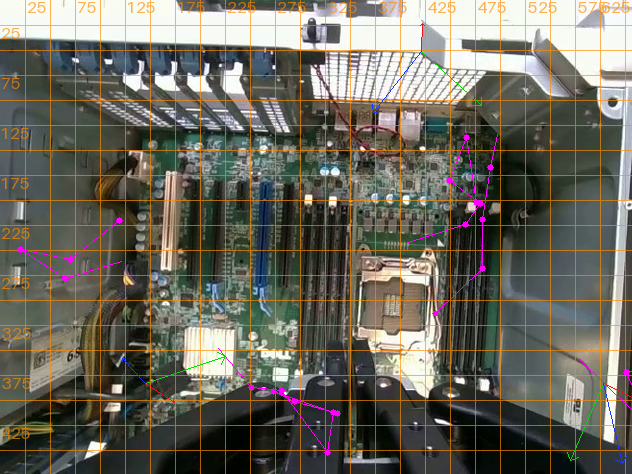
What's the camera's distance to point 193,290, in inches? 13.6 inches
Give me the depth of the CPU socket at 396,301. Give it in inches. 13.2 inches
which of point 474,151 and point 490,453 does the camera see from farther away point 474,151
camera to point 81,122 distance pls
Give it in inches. 10.8 inches
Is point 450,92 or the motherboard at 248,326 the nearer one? point 450,92
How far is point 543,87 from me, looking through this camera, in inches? 8.0 inches
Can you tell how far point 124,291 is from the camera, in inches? 10.9 inches
